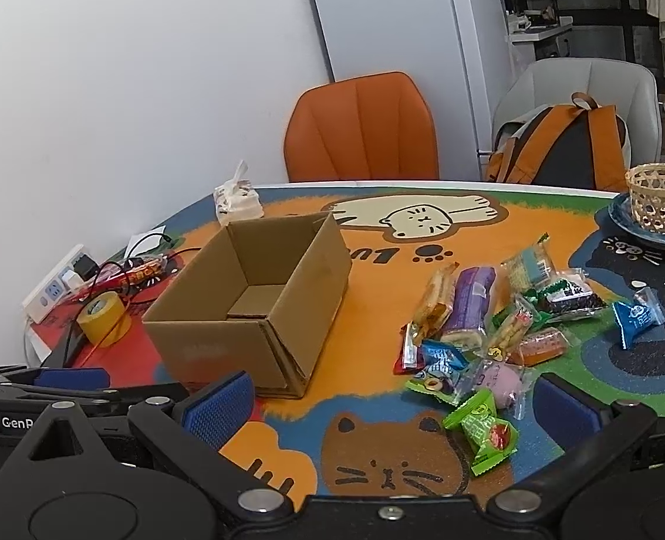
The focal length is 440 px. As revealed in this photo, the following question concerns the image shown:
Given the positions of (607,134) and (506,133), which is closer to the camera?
(607,134)

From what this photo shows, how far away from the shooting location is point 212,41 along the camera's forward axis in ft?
3.535

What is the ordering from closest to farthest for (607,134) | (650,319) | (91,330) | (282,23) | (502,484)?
(502,484), (650,319), (91,330), (607,134), (282,23)

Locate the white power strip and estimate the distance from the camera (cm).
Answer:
(52,287), 76.8 cm

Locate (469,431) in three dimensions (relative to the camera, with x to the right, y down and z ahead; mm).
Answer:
(99, 120, 297)

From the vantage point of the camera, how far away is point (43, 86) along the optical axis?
74.8cm

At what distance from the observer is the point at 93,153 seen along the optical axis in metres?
0.883

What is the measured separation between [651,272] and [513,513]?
486mm

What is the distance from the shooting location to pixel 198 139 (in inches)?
43.77

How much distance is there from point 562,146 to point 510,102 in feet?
0.826

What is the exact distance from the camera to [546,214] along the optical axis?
0.576 metres

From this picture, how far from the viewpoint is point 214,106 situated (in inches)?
44.41

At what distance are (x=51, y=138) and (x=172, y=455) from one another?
99.5 cm

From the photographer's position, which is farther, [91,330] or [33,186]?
[33,186]

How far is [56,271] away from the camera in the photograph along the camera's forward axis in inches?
30.60

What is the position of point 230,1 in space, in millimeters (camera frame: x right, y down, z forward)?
(-323, -776, 1087)

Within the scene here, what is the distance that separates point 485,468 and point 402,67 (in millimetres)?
1275

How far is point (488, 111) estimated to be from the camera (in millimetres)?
1212
